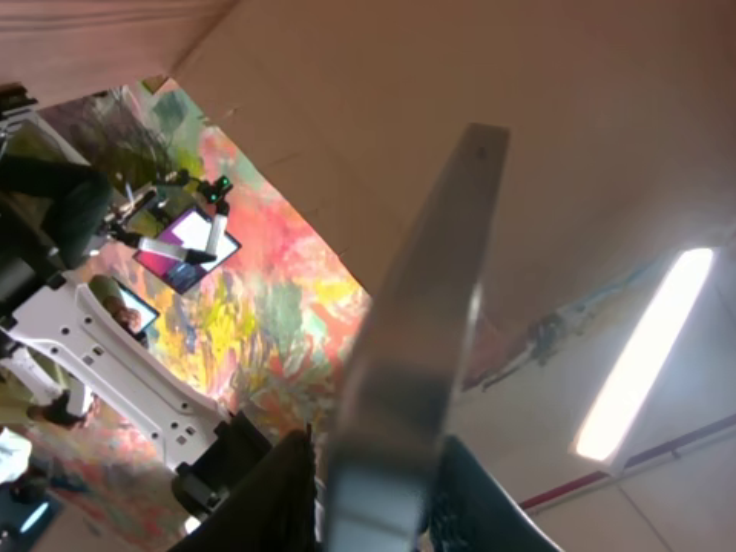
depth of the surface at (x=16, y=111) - 480 millimeters
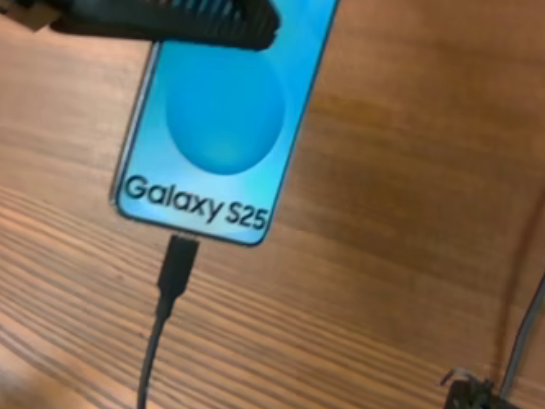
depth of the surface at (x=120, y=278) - 366 millimeters
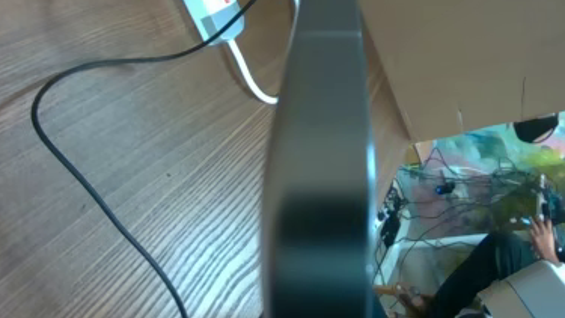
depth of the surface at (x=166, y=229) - 456 millimeters
